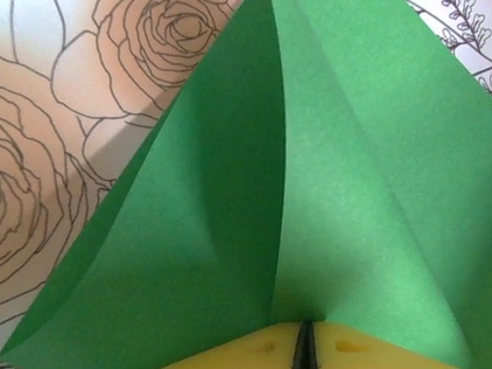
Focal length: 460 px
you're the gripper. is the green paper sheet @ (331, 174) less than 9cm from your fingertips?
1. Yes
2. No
1
